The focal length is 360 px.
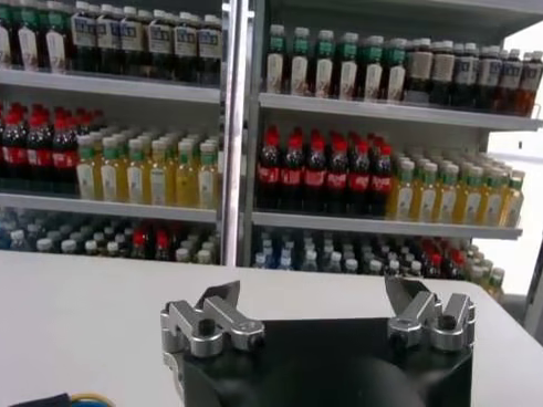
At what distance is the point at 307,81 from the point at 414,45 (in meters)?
0.339

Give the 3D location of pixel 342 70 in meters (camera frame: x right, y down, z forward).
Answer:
(0.214, -0.399, 1.071)

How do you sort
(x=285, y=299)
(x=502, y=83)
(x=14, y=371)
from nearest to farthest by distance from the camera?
(x=14, y=371), (x=285, y=299), (x=502, y=83)

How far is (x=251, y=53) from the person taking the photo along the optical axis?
988mm

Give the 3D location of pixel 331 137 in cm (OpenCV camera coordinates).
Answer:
(21.2, -23.1, 126.3)

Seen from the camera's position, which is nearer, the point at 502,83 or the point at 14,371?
the point at 14,371

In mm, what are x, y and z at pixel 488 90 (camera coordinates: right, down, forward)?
(679, -355, 1070)

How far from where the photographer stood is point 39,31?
1091 millimetres

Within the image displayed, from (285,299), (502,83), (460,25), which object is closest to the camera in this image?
(285,299)

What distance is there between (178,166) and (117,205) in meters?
0.218

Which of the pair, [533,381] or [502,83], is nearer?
[533,381]

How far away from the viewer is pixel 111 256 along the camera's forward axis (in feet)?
3.976

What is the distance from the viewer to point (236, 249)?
1.065 meters

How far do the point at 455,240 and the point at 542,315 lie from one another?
0.381 metres

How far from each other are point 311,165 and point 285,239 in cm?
34.2

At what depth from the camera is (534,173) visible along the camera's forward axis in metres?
1.570

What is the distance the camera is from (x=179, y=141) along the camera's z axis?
1.234 m

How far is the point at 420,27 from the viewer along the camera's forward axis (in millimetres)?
1280

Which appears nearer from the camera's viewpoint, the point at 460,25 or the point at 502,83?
the point at 502,83

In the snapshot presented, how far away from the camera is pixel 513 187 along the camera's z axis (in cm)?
110.3

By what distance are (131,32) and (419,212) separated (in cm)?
102.4

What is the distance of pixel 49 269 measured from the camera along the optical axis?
22.83 inches

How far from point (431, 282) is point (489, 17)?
1.004m
